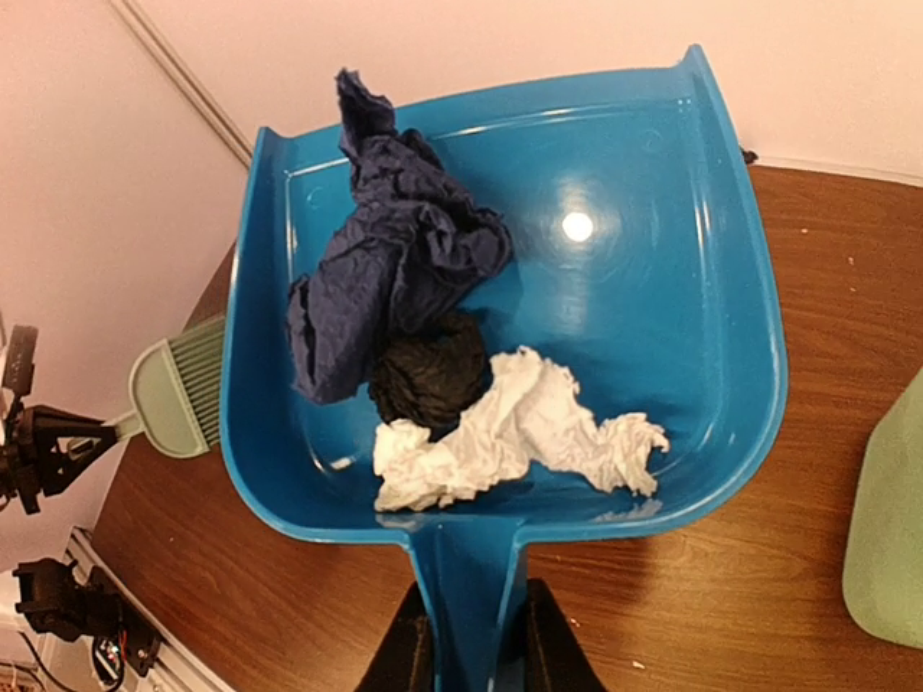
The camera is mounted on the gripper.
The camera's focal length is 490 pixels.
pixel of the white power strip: can't see any white power strip
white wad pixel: 505,433
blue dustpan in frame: true
